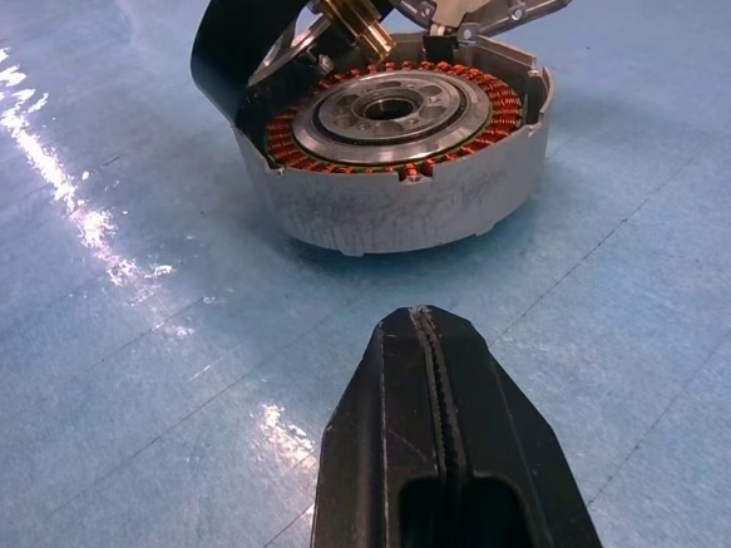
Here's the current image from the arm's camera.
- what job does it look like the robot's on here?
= handling or disassembling a motor assembly
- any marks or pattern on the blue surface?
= thin dark straight lines, faint mottling
- From this vantage point, how far off is the motor housing at pixel column 398, row 167? Use cm. Digits only.
= 13.0
- Would the spot at column 503, row 262 be more than 11 cm from the camera in this shot? Answer yes or no.
= yes
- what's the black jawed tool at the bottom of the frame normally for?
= gripping and holding parts
